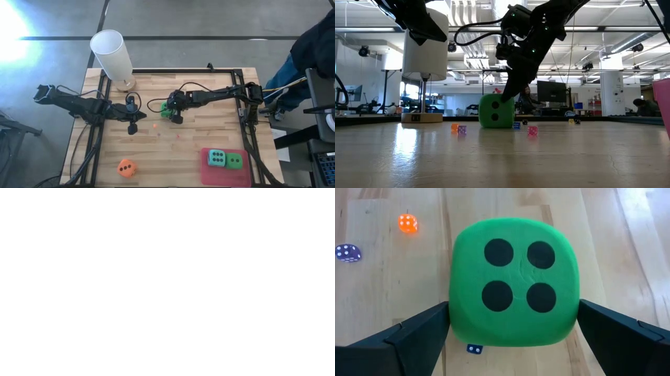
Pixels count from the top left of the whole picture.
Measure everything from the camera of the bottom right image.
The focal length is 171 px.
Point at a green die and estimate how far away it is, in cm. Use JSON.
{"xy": [514, 295], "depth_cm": 9.5}
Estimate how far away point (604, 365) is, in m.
0.08
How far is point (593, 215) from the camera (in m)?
0.20
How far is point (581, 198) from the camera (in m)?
0.21
